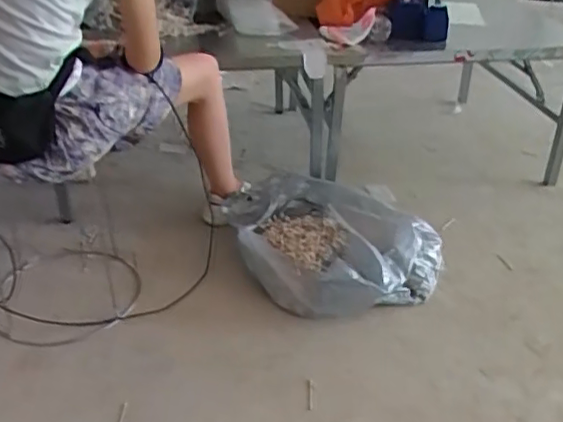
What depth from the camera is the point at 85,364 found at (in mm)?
1282

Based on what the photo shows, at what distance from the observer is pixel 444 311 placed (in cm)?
144.2

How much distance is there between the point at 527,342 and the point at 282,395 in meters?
0.551

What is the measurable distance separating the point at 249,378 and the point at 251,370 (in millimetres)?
21

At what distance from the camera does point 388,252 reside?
1.468 metres

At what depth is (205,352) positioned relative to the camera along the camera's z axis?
1.318m

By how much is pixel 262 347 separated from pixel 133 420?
31.0 cm

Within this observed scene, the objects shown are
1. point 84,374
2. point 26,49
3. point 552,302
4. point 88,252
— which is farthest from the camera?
point 88,252

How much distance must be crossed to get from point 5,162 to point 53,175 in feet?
0.280

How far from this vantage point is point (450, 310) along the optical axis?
1.451 metres

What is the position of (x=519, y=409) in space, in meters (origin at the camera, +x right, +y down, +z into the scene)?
(0.493, 0.411, 1.268)

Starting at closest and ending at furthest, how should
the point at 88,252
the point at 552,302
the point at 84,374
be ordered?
the point at 84,374, the point at 552,302, the point at 88,252

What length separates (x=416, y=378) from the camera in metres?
1.300

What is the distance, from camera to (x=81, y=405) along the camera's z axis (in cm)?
120.6

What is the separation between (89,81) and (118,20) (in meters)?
0.568

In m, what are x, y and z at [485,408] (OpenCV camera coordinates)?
(0.429, 0.415, 1.284)

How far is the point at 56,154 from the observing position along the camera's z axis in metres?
1.124

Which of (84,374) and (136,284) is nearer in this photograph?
(84,374)

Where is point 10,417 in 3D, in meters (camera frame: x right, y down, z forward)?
(-0.540, 0.411, 1.211)

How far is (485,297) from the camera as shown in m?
1.468

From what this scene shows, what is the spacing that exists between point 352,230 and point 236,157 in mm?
710

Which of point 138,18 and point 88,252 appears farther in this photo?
point 88,252
